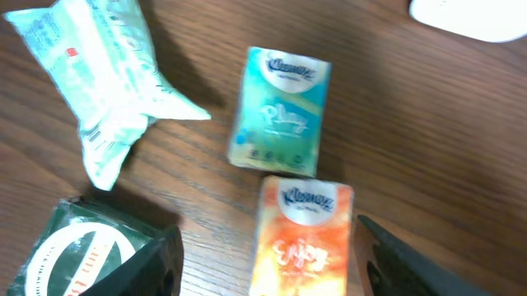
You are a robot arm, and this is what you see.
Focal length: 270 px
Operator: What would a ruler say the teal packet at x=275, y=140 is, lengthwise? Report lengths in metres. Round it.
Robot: ~0.07 m
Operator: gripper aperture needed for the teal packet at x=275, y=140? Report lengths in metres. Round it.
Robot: ~0.05 m
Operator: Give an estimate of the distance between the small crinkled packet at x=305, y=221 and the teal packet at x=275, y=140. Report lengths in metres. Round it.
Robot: ~0.05 m
